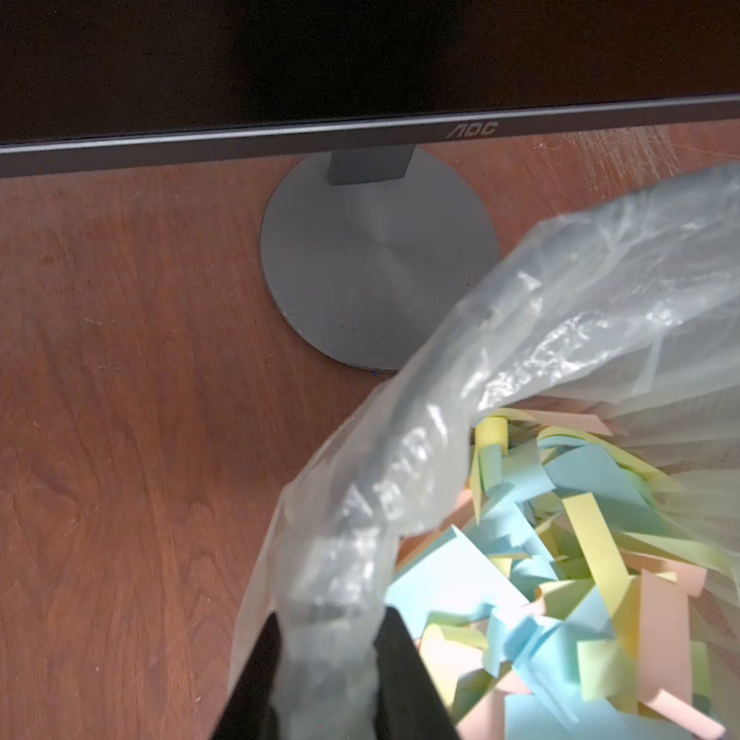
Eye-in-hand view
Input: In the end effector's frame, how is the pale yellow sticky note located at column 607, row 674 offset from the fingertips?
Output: 10.1 centimetres right / 9.1 centimetres down / 4.2 centimetres forward.
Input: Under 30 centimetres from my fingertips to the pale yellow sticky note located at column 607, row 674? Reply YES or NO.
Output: YES.
